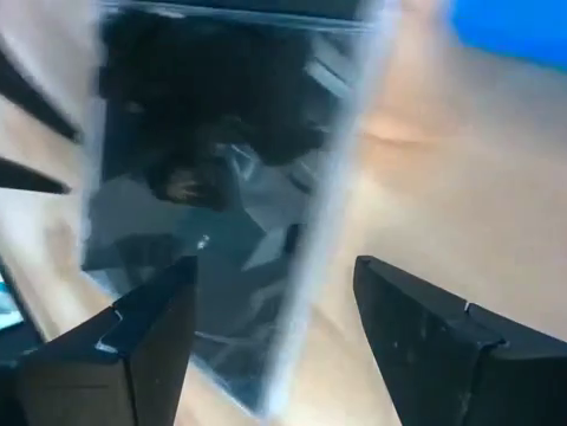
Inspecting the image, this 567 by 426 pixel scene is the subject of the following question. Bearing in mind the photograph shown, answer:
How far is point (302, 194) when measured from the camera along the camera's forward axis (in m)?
0.12

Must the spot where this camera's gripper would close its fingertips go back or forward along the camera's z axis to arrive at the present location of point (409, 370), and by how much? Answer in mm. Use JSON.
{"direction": "back", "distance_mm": 28}

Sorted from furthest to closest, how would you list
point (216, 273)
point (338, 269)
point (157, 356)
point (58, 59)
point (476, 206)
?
point (58, 59)
point (216, 273)
point (338, 269)
point (476, 206)
point (157, 356)

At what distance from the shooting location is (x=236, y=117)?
127 millimetres

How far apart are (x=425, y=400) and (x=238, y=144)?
9.0cm

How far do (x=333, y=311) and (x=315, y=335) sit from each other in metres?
0.01

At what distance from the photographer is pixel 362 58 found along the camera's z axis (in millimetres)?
102

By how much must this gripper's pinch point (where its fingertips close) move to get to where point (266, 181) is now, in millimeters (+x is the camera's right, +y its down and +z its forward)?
(-6, -29, 15)

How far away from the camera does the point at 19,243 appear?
23.8 centimetres

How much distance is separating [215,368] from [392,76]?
0.403 ft

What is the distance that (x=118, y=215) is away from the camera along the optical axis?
0.17m

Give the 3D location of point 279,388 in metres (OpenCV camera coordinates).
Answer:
(-0.002, 0.062, 0.136)

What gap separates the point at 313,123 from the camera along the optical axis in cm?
11.3

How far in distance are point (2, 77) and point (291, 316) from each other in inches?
6.07

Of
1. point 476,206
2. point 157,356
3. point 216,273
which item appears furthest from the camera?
point 216,273

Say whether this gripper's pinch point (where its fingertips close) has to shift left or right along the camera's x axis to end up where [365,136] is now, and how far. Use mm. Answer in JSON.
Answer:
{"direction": "right", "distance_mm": 22}

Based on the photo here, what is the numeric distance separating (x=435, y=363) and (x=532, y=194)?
4.4 cm

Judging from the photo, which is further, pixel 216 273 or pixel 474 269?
pixel 216 273

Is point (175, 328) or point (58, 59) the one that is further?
point (58, 59)

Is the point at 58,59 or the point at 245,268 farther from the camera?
the point at 58,59

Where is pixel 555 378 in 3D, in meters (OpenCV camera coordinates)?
(0.033, 0.020, 0.050)

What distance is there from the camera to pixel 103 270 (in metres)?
0.18

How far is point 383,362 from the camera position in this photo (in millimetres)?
93

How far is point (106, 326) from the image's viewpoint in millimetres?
64

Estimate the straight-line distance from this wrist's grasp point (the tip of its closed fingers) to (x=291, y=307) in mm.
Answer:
21

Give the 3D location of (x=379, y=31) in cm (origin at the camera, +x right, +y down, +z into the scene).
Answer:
(2.4, -4.6, 9.9)

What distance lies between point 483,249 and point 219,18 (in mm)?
104
